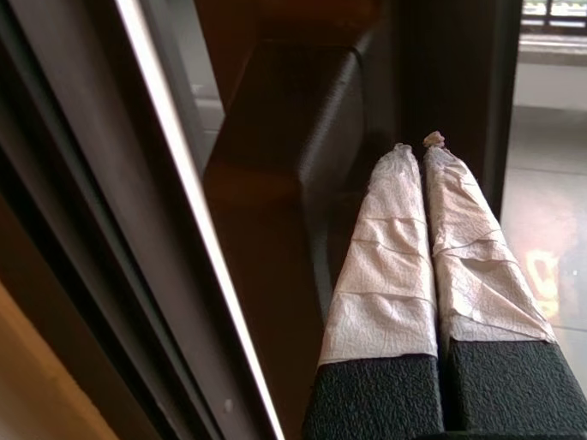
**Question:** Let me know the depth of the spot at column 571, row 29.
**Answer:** Around 183.7 cm.

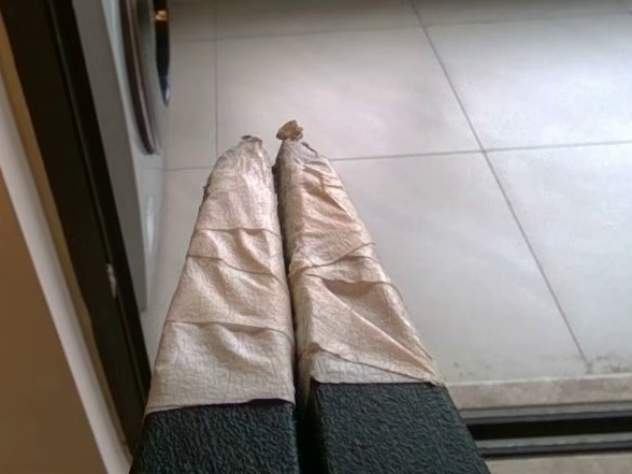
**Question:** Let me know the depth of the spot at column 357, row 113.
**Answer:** Around 183.0 cm.

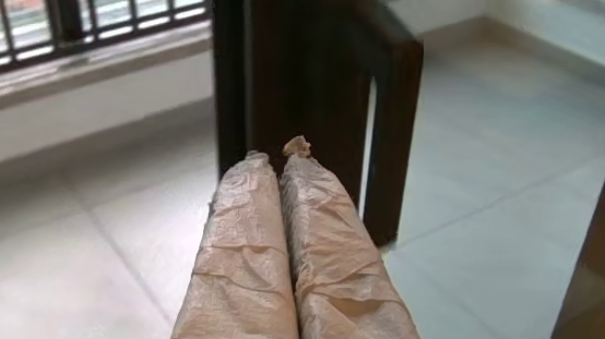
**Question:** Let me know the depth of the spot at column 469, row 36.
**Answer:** Around 294.6 cm.

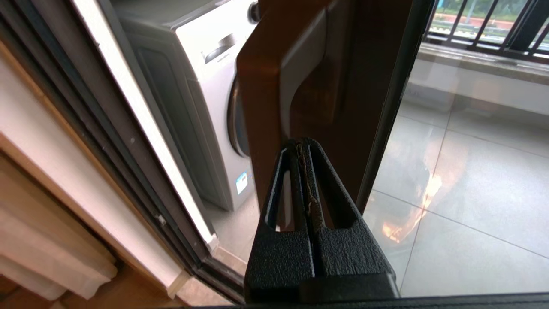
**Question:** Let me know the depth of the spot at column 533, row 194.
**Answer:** Around 134.8 cm.

